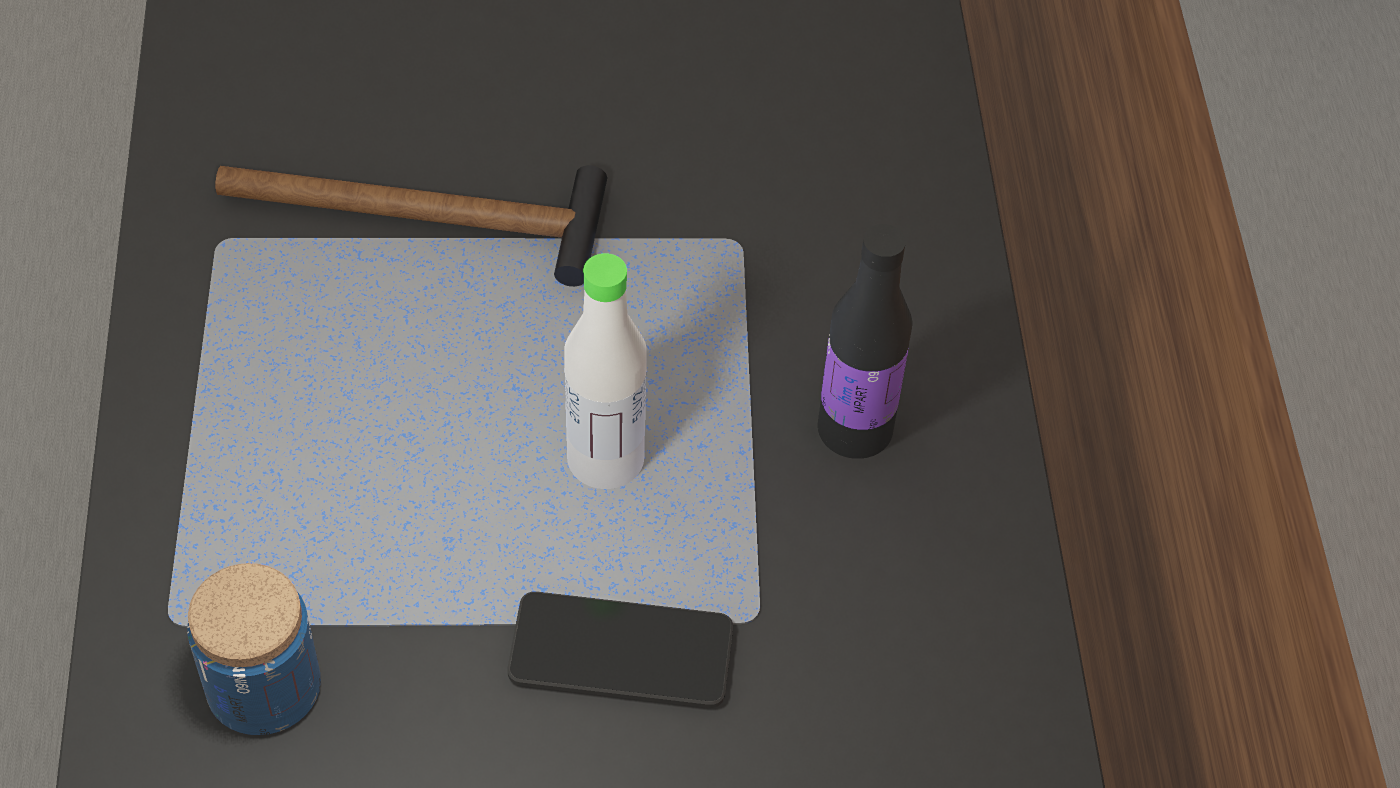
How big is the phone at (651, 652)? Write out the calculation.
Actual span: about 15.8 cm
Endpoints: (513, 636), (728, 662)
Span in the image = sqrt((728 - 513)^2 + (662 - 636)^2) = 217 px
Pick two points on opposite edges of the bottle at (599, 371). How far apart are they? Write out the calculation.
Actual span: about 5.8 cm
Endpoints: (565, 371), (645, 371)
Span in the image = 645 - 565 = 80 px
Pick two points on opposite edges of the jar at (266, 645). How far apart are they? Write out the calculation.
Actual span: about 7.9 cm
Endpoints: (196, 663), (311, 634)
Span in the image = sqrt((311 - 196)^2 + (663 - 634)^2) = 119 px
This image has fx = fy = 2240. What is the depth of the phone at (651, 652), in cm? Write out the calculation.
Distance = focal length * actual span / span in the image = 2240 * 15.8 / 217 = 163.1 cm
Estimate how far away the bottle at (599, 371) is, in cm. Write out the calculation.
Distance = focal length * actual span / span in the image = 2240 * 5.8 / 80 = 162.4 cm
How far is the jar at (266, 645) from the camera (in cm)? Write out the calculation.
Distance = focal length * actual span / span in the image = 2240 * 7.9 / 119 = 148.7 cm
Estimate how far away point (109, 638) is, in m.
1.634
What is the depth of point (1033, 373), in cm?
230.5
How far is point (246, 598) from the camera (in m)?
1.528
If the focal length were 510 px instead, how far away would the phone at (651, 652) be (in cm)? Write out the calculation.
Distance = focal length * actual span / span in the image = 510 * 15.8 / 217 = 37.1 cm
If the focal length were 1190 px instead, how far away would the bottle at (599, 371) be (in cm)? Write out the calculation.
Distance = focal length * actual span / span in the image = 1190 * 5.8 / 80 = 86.3 cm
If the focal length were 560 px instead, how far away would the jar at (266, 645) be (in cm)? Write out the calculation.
Distance = focal length * actual span / span in the image = 560 * 7.9 / 119 = 37.2 cm
